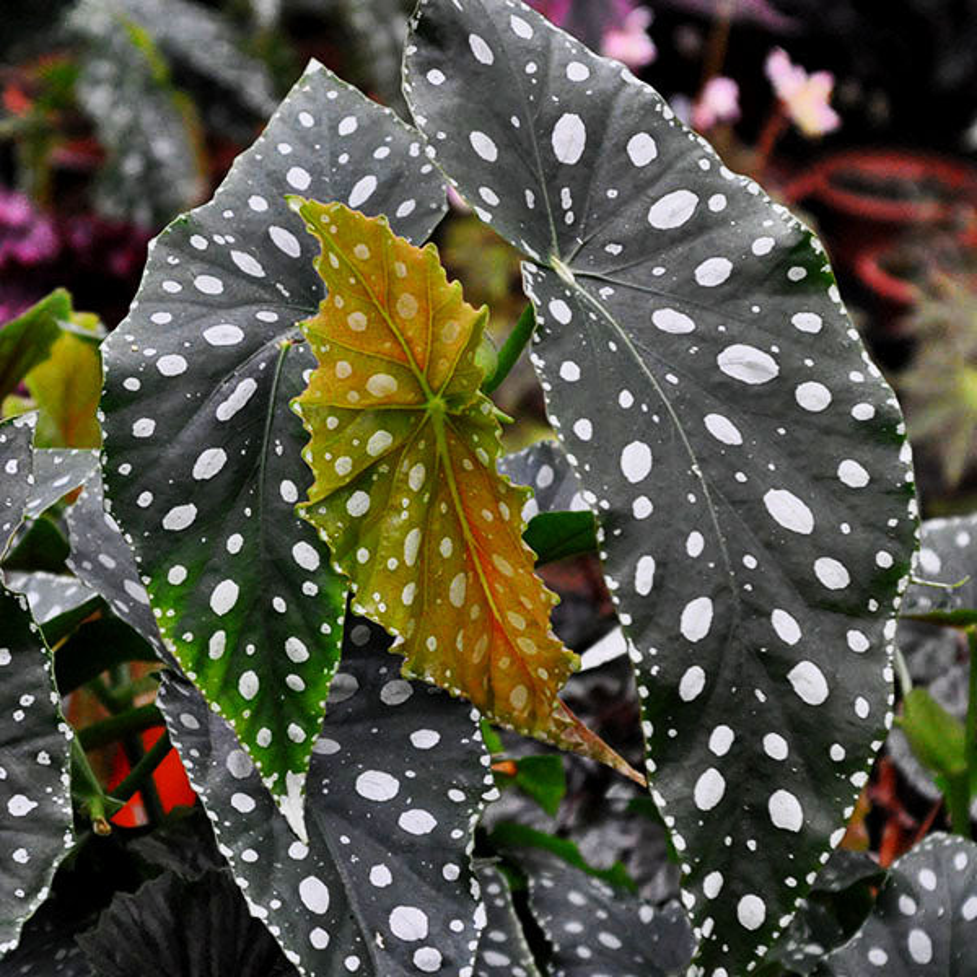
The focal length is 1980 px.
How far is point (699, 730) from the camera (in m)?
0.399
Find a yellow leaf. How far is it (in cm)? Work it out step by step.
Pixel: (425, 482)
Edges: (328, 204), (523, 731)
Size in the image = √((523 - 328)² + (731 - 204)²) = 562 px
Physical size ≈ 11.8 cm
Distance from the camera = focal length · physical size / size in the image = 1980 · 11.8 / 562 = 41.6 cm
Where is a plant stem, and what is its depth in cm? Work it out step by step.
Pixel: (88, 792)
Edges: (72, 740), (105, 834)
Size in the image = √((105 - 72)² + (834 - 740)²) = 100 px
Physical size ≈ 2.2 cm
Distance from the camera = focal length · physical size / size in the image = 1980 · 2.2 / 100 = 43.6 cm
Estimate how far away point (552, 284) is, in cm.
41.8
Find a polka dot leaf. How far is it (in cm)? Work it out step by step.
Pixel: (245, 427)
Edges: (297, 831), (310, 69)
Size in the image = √((310 - 297)² + (831 - 69)²) = 762 px
Physical size ≈ 15.9 cm
Distance from the camera = focal length · physical size / size in the image = 1980 · 15.9 / 762 = 41.3 cm
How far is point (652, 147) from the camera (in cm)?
44.1
